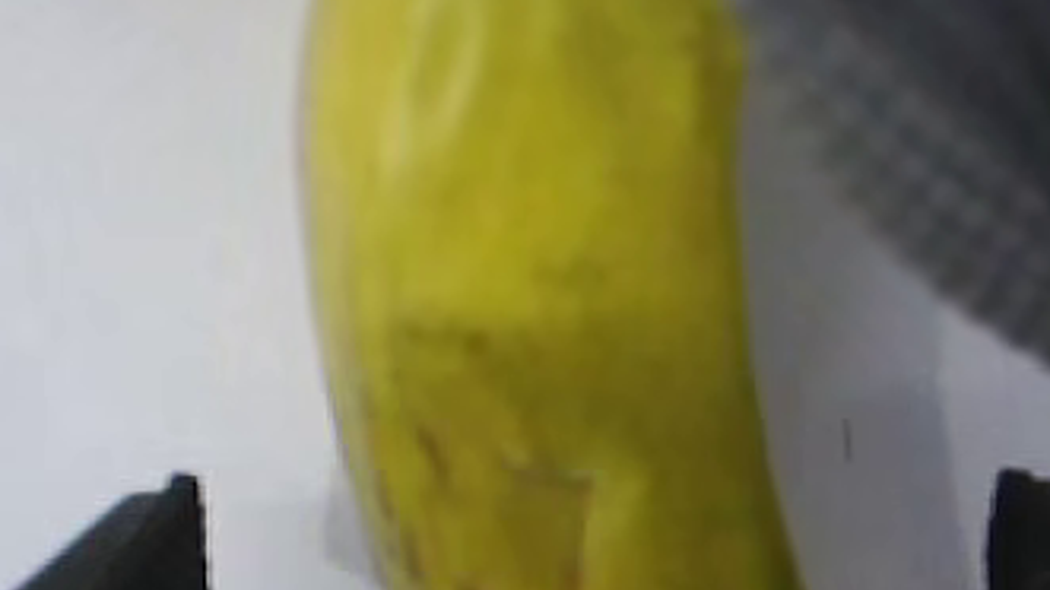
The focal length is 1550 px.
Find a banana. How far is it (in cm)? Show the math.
Pixel: (537, 410)
Endpoints: (341, 425), (745, 315)
Size in the image = sqrt((745 - 341)^2 + (425 - 315)^2) = 419 px
Real size: about 3.2 cm
Depth = focal length * real size / size in the image = 1550 * 3.2 / 419 = 11.8 cm
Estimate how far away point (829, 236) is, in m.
0.158
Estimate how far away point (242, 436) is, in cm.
15.5
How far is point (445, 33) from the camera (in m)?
0.110
